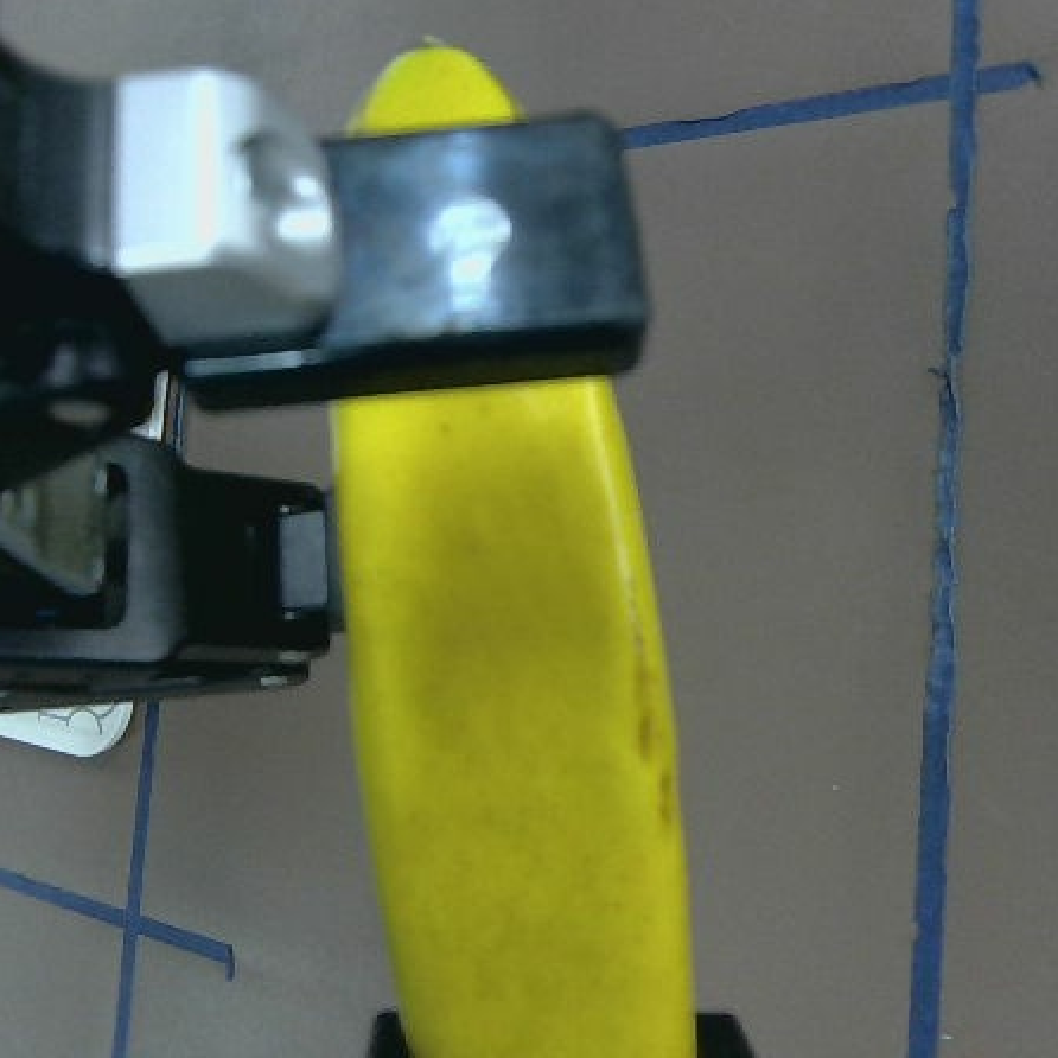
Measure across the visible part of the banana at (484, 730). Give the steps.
Real size ≈ 3.8 cm
Endpoints: (355, 742), (672, 714)
Apparent size = √((672 − 355)² + (742 − 714)²) = 318 px
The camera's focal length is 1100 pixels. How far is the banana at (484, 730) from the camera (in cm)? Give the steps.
Depth = focal length × real size ÷ apparent size = 1100 × 3.8 ÷ 318 = 13.1 cm
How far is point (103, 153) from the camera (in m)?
0.089
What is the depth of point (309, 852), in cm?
53.7
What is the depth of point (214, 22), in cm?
63.6
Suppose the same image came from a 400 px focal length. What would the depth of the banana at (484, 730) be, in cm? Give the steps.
Depth = focal length × real size ÷ apparent size = 400 × 3.8 ÷ 318 = 4.8 cm
